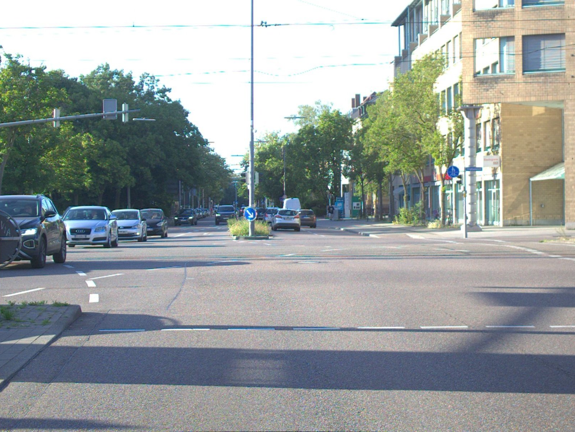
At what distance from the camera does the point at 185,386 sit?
9.58 metres

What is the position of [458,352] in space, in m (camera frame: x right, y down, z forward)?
(1.59, 1.27, 11.51)

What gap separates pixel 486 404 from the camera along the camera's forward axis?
8.91 meters

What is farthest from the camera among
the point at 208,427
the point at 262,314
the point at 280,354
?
the point at 262,314

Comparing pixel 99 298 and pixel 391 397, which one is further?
pixel 99 298

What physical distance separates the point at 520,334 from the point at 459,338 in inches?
28.6

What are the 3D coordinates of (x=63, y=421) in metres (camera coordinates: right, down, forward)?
(-1.51, 1.37, 8.31)

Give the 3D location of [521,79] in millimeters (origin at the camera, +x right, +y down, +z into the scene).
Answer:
(12496, -7208, 65889)

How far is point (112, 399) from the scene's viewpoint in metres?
9.03

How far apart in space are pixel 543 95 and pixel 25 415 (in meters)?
59.6

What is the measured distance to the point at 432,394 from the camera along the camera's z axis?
927 centimetres

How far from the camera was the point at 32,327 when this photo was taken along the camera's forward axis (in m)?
13.5

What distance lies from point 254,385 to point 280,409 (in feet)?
3.68

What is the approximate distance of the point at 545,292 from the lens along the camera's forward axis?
1798 cm

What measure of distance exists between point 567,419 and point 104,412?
3166 mm

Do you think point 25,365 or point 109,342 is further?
point 109,342

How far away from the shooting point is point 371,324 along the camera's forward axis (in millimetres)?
14003

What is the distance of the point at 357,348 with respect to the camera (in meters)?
11.9

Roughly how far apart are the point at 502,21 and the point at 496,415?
59859mm

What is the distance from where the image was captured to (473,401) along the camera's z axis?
8.91m

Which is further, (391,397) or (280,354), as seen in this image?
(280,354)

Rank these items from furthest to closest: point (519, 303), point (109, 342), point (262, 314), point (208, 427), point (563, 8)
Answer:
point (563, 8), point (519, 303), point (262, 314), point (109, 342), point (208, 427)

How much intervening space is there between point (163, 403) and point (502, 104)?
2864 inches
